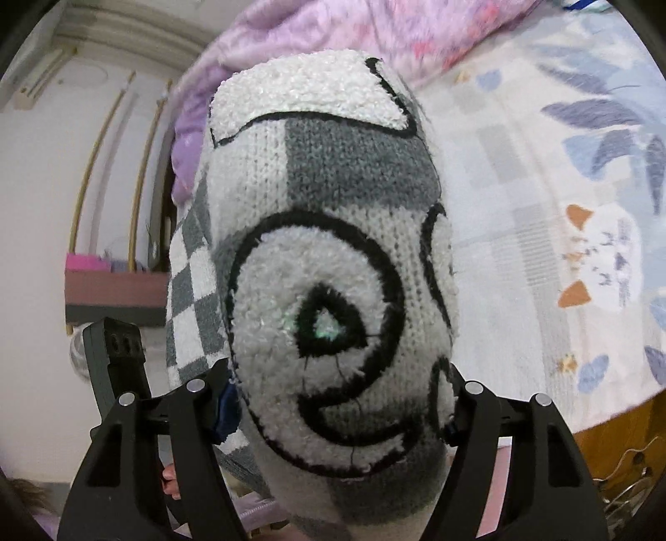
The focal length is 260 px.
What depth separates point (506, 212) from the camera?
11.95 inches

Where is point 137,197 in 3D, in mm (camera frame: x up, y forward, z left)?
(588, 1533, 1527)

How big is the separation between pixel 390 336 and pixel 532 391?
370mm

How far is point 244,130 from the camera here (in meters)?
0.072

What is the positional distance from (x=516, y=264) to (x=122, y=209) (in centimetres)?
221.0

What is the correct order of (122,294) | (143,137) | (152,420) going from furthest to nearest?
(143,137), (122,294), (152,420)

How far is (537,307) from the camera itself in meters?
0.270

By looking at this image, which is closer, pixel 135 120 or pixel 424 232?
pixel 424 232

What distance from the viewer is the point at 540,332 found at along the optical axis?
264 mm

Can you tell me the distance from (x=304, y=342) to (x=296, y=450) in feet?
0.124

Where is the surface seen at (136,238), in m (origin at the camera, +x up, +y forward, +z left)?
(0.259, 1.529, 1.482)

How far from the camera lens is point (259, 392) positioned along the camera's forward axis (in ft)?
0.227

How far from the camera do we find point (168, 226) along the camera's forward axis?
5.346 ft

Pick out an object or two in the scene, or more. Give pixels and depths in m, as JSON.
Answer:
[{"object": "patterned bed", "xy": [541, 208], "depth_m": 0.269}]

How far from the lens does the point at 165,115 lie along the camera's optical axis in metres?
1.758

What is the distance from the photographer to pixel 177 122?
0.871 metres

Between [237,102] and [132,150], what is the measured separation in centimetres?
239.2

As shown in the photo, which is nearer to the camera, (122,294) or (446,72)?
(446,72)
